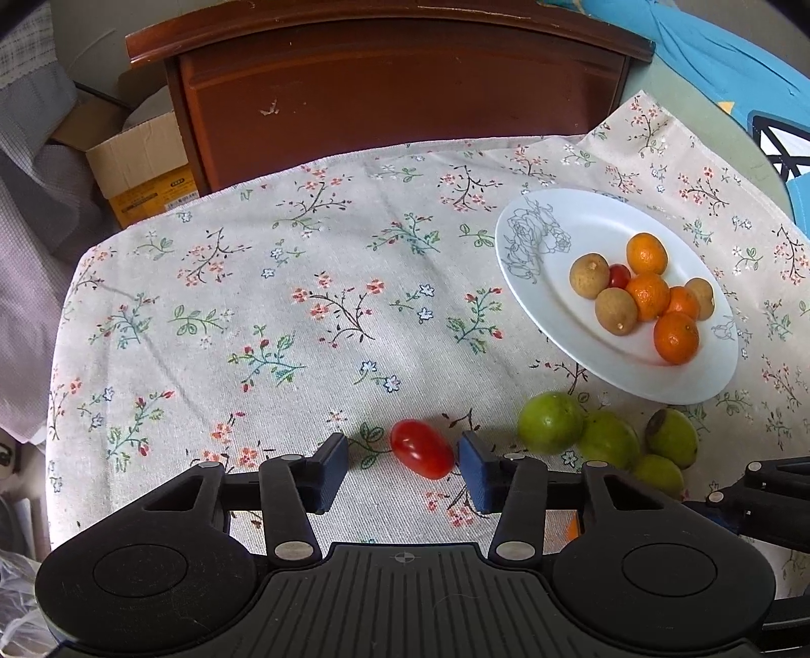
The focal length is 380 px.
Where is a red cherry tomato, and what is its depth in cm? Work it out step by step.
Position in the image: (417, 444)
Edge pixels: (395, 424), (446, 474)
Span in the image = √((446 - 395)² + (474 - 424)²) = 71 px
Physical span ≈ 3.1 cm
Depth = focal length × physical span / span in the image = 380 × 3.1 / 71 = 16.6 cm
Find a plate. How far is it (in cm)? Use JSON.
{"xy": [544, 229], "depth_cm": 25.7}
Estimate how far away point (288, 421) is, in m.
0.17
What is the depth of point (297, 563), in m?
0.06
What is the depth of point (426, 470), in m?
0.15
